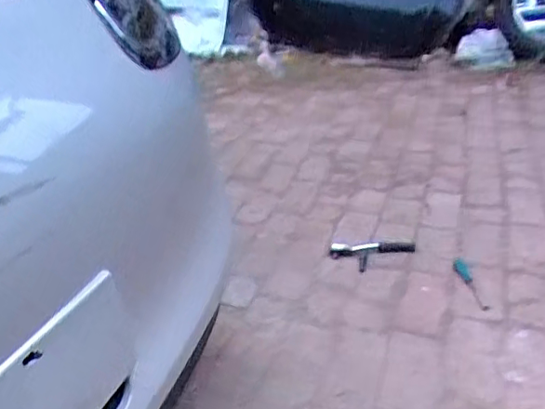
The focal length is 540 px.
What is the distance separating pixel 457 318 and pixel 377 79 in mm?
1429

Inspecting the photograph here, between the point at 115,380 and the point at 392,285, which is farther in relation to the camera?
the point at 392,285

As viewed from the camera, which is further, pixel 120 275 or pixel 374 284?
pixel 374 284

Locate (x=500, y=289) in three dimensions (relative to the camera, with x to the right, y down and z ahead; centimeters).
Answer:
(56.7, 21.1, 133.6)

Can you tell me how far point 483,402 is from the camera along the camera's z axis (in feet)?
3.434

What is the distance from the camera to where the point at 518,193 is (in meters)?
1.715

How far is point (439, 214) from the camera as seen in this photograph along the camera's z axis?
1.655m

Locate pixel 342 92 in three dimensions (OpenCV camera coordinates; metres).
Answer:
(0.285, -0.454, 2.180)

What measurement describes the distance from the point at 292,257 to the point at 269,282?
0.132 meters

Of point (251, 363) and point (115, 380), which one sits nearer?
point (115, 380)

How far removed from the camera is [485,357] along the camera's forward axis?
1.142 meters

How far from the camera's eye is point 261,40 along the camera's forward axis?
233.7cm

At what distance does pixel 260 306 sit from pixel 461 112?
1.297 meters

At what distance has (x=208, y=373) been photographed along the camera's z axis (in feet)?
3.668

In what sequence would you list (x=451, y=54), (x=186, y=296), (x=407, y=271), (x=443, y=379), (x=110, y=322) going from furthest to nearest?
(x=451, y=54) → (x=407, y=271) → (x=186, y=296) → (x=443, y=379) → (x=110, y=322)

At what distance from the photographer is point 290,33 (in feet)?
9.305

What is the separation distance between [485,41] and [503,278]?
142.2 cm

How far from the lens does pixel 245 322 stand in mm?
1264

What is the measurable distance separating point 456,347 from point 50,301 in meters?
0.848

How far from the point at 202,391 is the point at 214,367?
0.070 meters

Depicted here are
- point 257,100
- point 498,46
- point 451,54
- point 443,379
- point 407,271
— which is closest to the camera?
point 443,379

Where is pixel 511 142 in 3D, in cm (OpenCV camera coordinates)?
(87.9, -22.8, 198.1)

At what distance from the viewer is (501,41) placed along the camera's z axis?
7.660 ft
